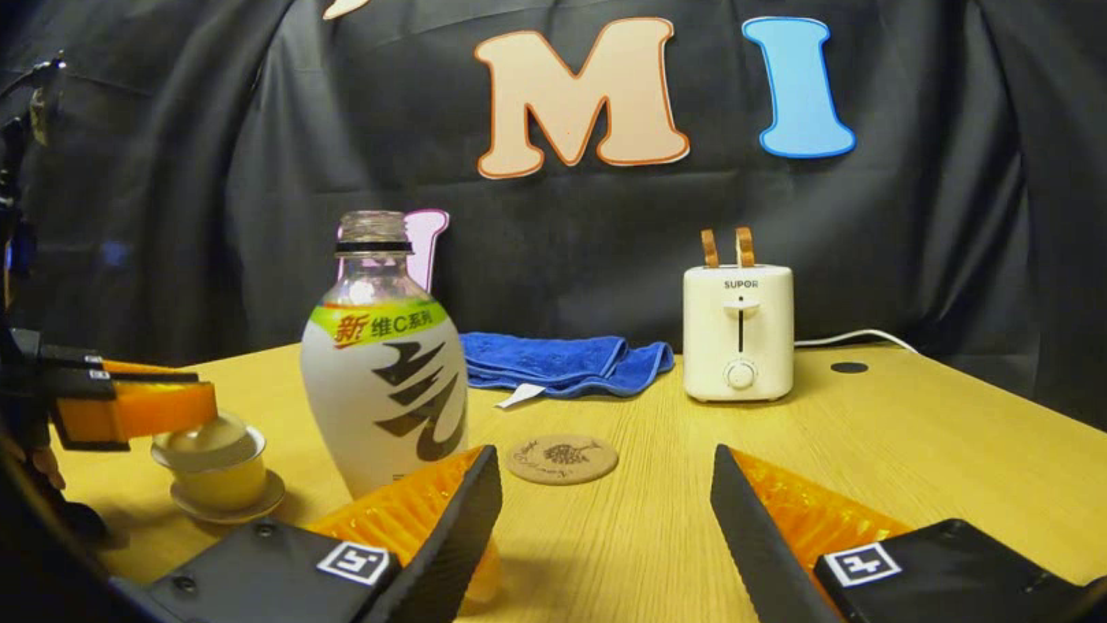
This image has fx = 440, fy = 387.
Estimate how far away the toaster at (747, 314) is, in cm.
55.3
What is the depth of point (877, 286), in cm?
77.7
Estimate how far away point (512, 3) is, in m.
0.81
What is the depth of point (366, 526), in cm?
8.3
